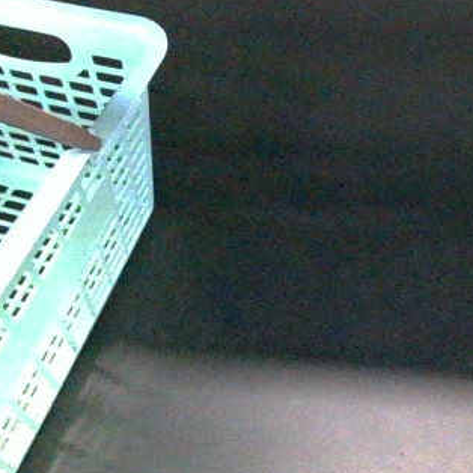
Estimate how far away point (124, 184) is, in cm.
46.0
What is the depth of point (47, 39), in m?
0.492
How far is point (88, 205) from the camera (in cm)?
39.6
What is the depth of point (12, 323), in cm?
34.8
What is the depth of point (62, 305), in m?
0.415
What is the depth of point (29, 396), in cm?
40.6
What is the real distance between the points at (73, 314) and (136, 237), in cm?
10.6
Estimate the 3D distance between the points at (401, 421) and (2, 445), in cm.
28.5
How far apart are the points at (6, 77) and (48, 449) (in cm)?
30.8
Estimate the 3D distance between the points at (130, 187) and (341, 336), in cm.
21.2
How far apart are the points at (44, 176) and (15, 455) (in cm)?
20.9
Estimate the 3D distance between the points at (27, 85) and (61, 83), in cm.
4.7
